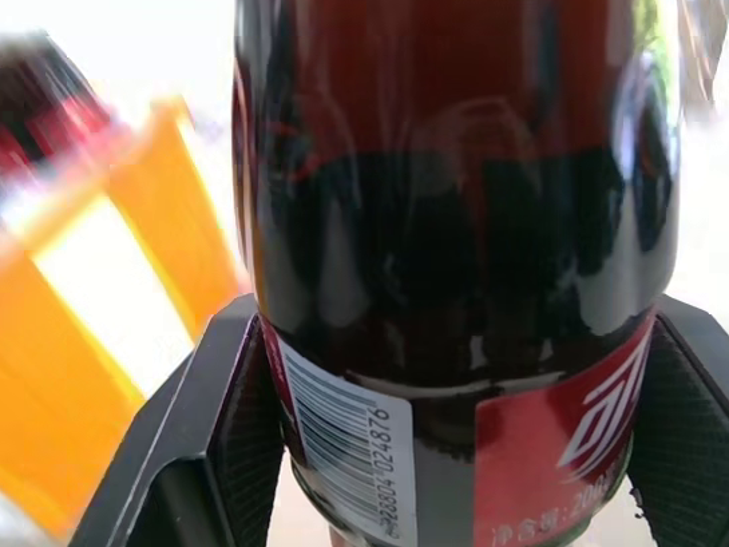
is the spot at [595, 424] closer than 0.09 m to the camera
yep
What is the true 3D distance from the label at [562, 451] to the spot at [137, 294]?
about 0.170 m
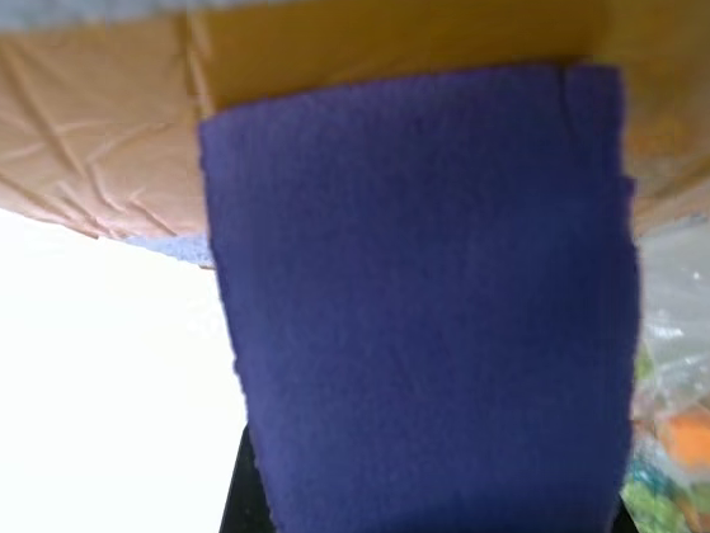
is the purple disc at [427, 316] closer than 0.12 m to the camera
yep
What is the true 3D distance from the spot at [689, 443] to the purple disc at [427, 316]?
about 0.329 m
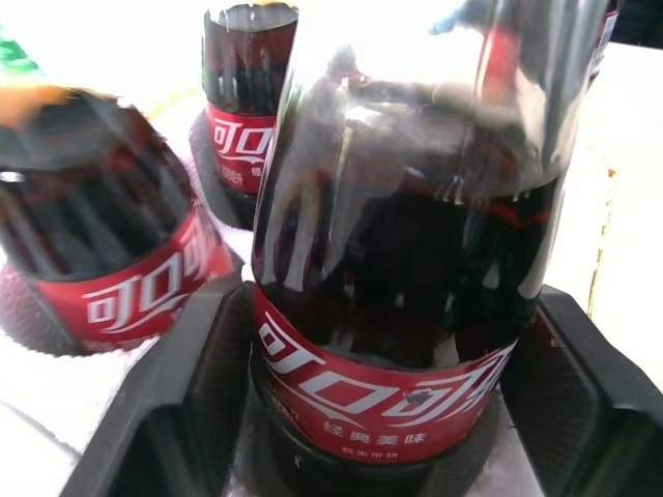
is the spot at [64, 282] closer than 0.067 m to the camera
nope
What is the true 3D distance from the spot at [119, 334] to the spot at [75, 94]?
about 0.053 m
